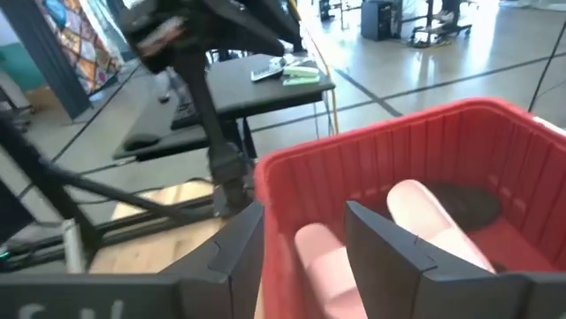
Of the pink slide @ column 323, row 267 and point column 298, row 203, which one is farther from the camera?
Point column 298, row 203 is the more distant one.
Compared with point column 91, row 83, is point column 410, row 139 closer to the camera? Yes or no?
Yes
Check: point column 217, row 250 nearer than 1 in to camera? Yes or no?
No
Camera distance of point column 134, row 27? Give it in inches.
Approximately 8.6 in.
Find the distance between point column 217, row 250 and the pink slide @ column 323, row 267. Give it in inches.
Estimated: 16.4 in.
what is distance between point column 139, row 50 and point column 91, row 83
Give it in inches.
Around 217.4 in, point to point.
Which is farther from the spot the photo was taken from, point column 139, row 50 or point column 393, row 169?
Point column 393, row 169 is the farther one.
